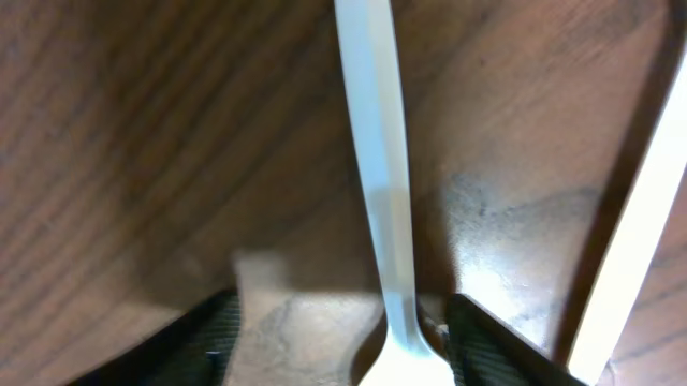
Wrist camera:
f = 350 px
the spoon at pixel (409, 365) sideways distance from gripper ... 2.0 cm right
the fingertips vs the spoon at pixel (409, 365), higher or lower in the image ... higher
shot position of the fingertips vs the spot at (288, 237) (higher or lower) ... lower
